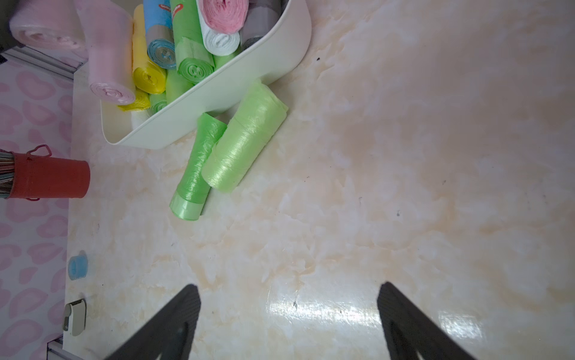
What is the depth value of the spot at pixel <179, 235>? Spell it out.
Thirty-five centimetres.

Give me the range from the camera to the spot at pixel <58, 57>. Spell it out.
Fifty-nine centimetres.

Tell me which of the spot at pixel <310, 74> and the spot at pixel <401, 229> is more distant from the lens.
The spot at pixel <310, 74>.

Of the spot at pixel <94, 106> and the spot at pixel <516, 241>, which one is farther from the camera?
The spot at pixel <94, 106>.

